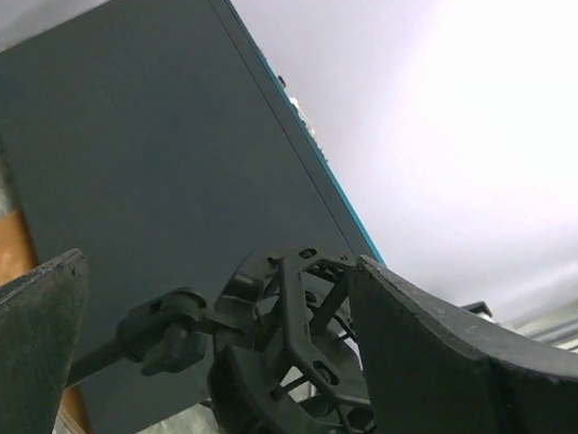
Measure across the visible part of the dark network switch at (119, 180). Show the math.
Real span ≈ 28.8 cm
Opposite edges: (27, 222), (291, 105)
Span in pixels = sqrt((291 - 27)^2 + (222 - 105)^2) = 289 px
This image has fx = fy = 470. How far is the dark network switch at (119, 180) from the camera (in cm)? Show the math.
Distance = focal length * real span / span in pixels = 470 * 28.8 / 289 = 46.8 cm
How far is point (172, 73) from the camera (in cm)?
49.5
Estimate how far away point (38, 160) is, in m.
0.48
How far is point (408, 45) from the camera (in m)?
0.72
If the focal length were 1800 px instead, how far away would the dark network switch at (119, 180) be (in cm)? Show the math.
Distance = focal length * real span / span in pixels = 1800 * 28.8 / 289 = 179.4 cm
